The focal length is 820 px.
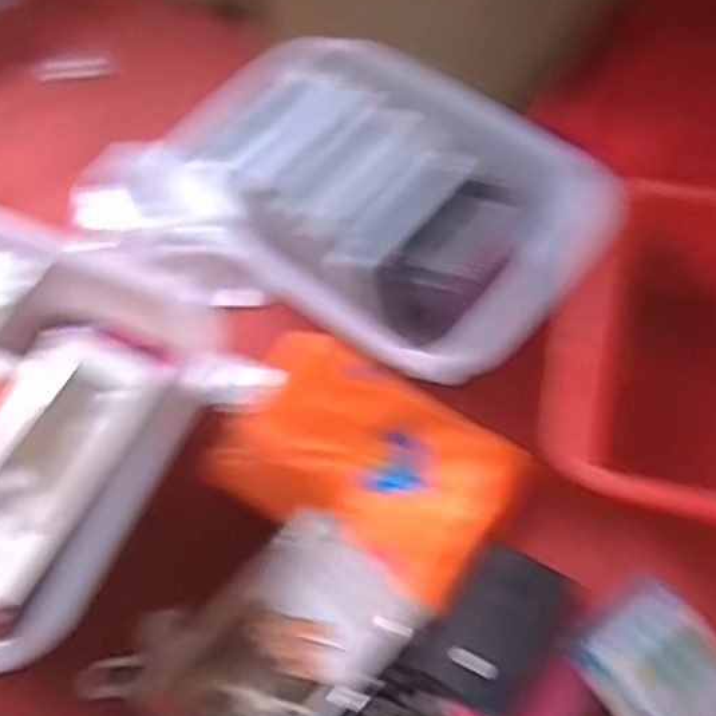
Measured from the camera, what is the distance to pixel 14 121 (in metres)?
0.769

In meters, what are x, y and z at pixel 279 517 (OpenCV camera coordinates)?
(-0.055, 0.111, 0.574)

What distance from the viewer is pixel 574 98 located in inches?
25.15

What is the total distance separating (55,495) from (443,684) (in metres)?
0.258

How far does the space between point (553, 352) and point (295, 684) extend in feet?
0.857

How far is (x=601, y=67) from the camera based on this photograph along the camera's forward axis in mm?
626

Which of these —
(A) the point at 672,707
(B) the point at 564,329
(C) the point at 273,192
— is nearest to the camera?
(A) the point at 672,707

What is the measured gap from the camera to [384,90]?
638mm

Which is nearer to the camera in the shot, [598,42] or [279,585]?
[279,585]

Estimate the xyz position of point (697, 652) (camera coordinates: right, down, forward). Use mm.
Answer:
(205, 177, 499)

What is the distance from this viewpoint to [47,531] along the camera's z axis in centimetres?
47.1

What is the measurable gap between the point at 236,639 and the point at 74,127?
504mm

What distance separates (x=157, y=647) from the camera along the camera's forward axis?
52.4 cm

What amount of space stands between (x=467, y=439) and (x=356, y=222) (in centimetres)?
17.1

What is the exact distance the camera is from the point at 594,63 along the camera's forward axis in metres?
0.629

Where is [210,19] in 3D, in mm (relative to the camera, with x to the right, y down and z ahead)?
(-134, -309, 749)

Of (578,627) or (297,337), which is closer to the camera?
(578,627)

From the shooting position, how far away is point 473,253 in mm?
564

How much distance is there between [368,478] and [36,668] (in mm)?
347

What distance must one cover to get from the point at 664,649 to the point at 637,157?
36.0cm

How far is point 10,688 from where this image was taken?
26.94 inches

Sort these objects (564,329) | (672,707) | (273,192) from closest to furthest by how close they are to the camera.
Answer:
(672,707)
(564,329)
(273,192)

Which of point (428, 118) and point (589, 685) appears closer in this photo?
point (589, 685)
